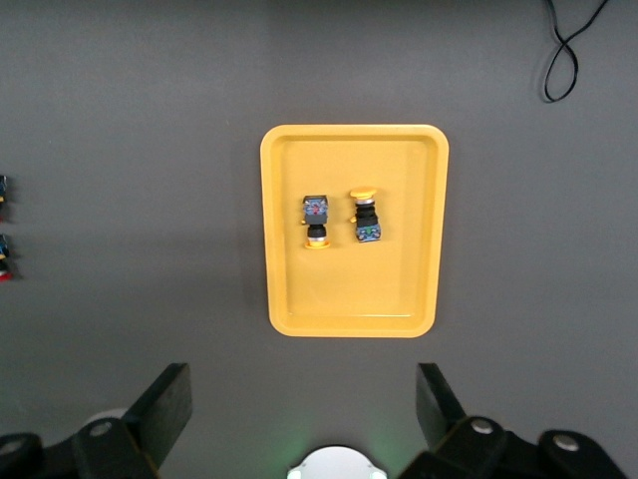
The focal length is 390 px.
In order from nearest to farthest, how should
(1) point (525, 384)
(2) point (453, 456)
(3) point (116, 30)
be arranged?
1. (2) point (453, 456)
2. (3) point (116, 30)
3. (1) point (525, 384)

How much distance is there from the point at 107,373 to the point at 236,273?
12.81 inches

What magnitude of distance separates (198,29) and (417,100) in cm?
32.3

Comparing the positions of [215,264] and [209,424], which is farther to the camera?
[209,424]

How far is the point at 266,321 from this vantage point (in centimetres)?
66.1

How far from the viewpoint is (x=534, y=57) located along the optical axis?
52.8 cm

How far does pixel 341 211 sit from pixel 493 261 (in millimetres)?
258

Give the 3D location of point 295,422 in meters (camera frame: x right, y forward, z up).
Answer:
(-0.049, 0.720, -0.340)

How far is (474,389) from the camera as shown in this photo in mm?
685

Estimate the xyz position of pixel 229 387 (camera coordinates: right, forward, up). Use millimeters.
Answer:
(-168, 703, -268)

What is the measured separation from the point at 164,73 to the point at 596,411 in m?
0.916

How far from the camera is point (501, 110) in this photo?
54.9 cm

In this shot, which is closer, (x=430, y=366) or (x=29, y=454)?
(x=29, y=454)

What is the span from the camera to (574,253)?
606mm

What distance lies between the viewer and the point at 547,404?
687 millimetres

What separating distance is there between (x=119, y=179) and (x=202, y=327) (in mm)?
280

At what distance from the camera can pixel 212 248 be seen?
0.627 m

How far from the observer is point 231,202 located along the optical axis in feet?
1.981

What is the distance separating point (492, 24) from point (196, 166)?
46.5cm

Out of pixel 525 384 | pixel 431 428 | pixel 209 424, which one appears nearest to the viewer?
pixel 431 428

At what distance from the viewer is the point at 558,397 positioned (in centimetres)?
68.2

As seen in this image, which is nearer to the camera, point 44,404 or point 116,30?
point 116,30

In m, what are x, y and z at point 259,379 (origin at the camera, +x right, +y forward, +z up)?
(-0.112, 0.696, -0.251)
